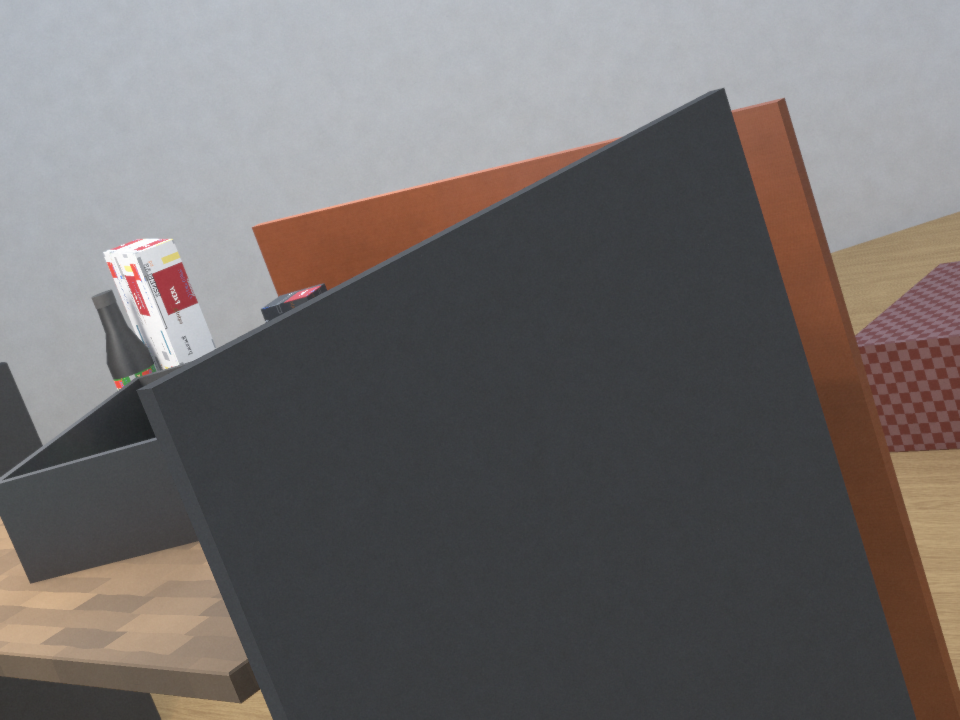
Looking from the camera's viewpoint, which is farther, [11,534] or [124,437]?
[124,437]

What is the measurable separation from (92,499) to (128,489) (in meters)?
0.05

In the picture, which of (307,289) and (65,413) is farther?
(65,413)

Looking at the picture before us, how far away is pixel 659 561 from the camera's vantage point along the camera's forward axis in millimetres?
1554

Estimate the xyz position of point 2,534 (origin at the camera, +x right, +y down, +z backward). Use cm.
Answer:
(-61.7, 22.6, -197.1)

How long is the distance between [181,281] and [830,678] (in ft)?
3.15

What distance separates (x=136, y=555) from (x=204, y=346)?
1.433ft

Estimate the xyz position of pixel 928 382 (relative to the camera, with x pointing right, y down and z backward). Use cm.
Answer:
(94.8, 4.8, -322.3)

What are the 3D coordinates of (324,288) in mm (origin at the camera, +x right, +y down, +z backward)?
(-224, -103, -2198)

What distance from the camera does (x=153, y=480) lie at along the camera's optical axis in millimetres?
1627

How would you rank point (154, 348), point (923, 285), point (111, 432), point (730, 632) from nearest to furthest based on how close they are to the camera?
point (730, 632), point (111, 432), point (154, 348), point (923, 285)

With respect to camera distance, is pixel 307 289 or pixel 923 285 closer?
pixel 307 289

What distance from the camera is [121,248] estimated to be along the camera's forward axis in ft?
6.99

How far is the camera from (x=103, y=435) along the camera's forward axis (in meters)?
1.90

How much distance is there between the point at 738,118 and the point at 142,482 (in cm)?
87.8

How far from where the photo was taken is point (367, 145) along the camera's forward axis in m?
5.22

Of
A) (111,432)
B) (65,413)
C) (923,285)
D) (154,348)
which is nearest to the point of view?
(111,432)

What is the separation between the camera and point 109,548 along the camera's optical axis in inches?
65.56

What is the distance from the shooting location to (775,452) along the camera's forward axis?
67.86 inches

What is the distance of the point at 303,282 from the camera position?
2.61 meters

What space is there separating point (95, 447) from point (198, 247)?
354.1 cm

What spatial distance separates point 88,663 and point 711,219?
79.9 cm

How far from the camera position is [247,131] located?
17.164 feet
